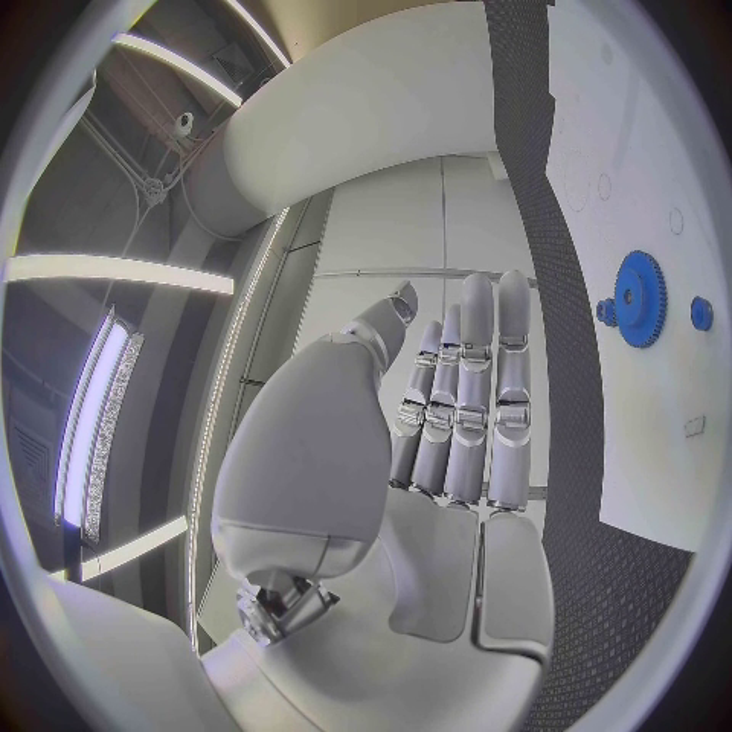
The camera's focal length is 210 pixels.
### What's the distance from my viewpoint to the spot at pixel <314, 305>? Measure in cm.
126.2

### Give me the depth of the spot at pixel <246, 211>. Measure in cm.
121.0

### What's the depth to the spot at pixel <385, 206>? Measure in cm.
122.9

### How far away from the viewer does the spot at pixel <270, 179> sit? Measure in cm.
97.7

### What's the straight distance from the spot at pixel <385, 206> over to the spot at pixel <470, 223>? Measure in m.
0.563

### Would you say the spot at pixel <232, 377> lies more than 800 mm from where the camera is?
Yes

